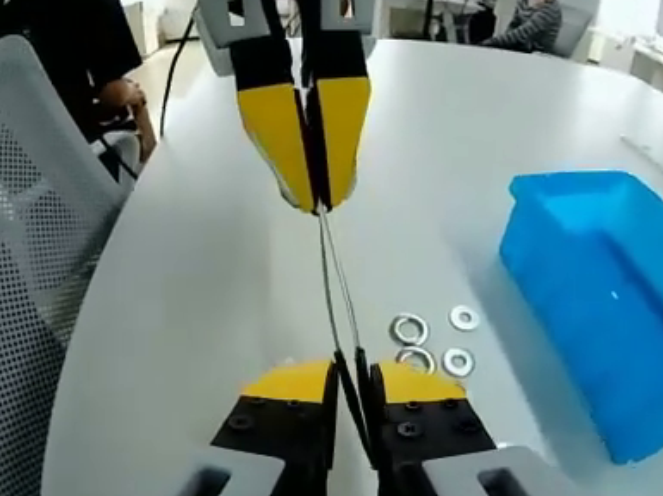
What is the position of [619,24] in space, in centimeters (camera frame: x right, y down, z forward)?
(385.9, -285.3, 302.0)

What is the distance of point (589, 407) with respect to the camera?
5.08 inches

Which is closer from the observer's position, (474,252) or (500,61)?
(474,252)

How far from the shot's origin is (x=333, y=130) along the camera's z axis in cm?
12.3

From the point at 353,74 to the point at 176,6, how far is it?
14.886 feet

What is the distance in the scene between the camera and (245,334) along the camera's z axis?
0.559ft

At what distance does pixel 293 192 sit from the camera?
0.123 metres

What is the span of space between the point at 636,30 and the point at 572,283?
5.872m

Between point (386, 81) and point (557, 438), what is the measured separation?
1.470ft

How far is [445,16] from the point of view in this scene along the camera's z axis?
6.122 feet

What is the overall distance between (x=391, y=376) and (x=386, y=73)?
18.60 inches

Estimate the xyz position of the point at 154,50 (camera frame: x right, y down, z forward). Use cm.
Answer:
(-207.3, -214.4, 333.3)

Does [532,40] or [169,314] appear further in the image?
[532,40]

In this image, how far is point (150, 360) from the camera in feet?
0.507

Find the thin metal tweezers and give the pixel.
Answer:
[331,290]

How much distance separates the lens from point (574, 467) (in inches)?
4.38

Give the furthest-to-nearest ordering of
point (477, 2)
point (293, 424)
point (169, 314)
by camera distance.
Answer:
point (477, 2) → point (169, 314) → point (293, 424)

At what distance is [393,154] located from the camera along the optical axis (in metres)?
0.298
